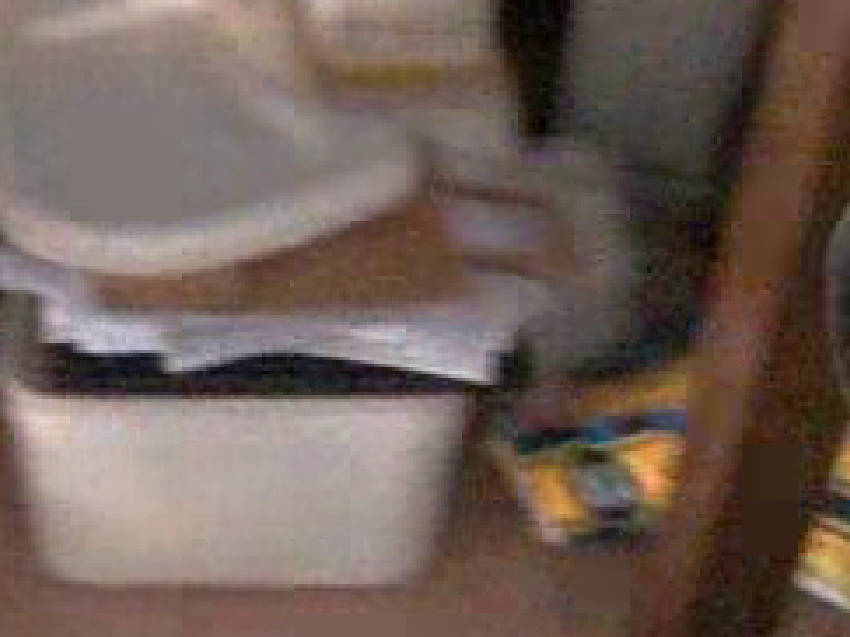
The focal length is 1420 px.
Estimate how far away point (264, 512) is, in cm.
101.7
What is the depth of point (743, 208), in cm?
67.5
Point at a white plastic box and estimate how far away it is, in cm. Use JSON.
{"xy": [229, 477], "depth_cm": 99.3}
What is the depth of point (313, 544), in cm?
104.2
